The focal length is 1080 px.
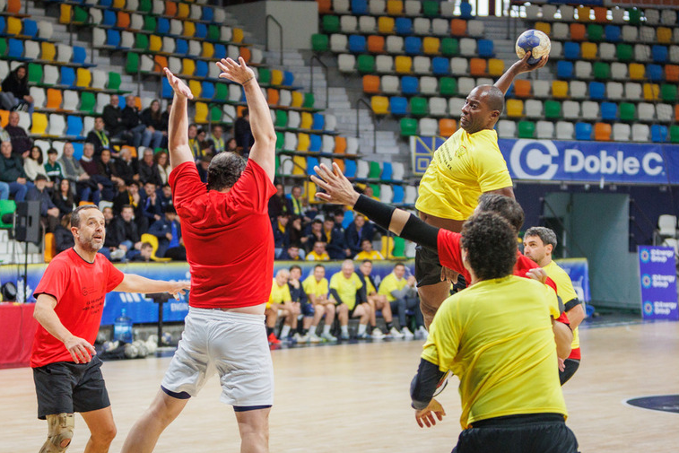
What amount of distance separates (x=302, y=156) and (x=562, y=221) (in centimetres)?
707

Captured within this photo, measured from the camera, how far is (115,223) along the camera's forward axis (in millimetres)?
17116

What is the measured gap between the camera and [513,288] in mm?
3783

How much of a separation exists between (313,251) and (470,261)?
15.5 metres

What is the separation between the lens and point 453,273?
6137 millimetres

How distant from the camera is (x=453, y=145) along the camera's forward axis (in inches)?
252

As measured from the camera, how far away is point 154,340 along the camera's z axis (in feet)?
51.7

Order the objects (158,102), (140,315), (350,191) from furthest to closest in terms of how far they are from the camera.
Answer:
(158,102), (140,315), (350,191)

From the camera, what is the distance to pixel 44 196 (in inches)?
655

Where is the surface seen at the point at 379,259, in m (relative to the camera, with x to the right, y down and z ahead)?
(0.73, 0.60, 19.47)

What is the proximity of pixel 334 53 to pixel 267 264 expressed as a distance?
21.5 meters

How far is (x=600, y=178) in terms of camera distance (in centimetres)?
2433

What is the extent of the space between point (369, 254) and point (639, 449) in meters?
12.1

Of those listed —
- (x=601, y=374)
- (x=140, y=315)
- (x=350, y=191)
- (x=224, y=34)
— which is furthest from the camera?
(x=224, y=34)

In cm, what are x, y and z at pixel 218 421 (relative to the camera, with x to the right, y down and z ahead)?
(-106, 170, 947)

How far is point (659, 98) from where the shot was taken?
89.3ft

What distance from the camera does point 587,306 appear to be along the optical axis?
74.8 ft

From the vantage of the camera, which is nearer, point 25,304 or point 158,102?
point 25,304

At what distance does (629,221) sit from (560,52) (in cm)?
506

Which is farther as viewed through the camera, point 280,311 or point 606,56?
point 606,56

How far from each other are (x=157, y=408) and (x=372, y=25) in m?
22.1

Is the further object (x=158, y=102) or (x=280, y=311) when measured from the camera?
(x=158, y=102)

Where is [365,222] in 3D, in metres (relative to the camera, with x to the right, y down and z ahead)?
(0.49, -0.07, 20.50)
